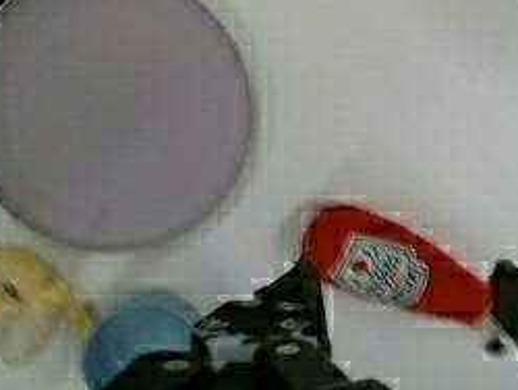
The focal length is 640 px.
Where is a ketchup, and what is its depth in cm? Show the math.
Position in the image: (396, 274)
Opposite edges: (385, 303), (410, 228)
Apparent size = sqrt((410 - 385)^2 + (303 - 228)^2) = 79 px
Real size: about 6.9 cm
Depth = focal length * real size / apparent size = 640 * 6.9 / 79 = 55.9 cm
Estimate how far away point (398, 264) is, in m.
0.558
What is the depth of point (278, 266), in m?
0.565
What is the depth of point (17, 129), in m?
0.548
